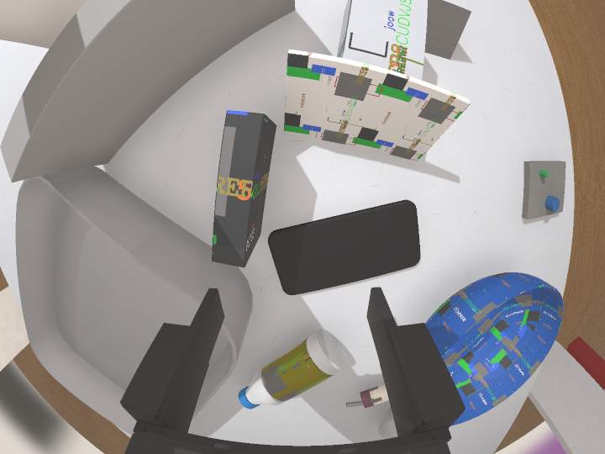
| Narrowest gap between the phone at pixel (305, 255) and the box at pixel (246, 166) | 0.3 in |
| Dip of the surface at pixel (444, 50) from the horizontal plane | 50 deg |
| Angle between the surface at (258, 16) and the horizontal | 90 deg |
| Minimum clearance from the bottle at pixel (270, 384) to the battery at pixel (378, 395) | 3.5 in |
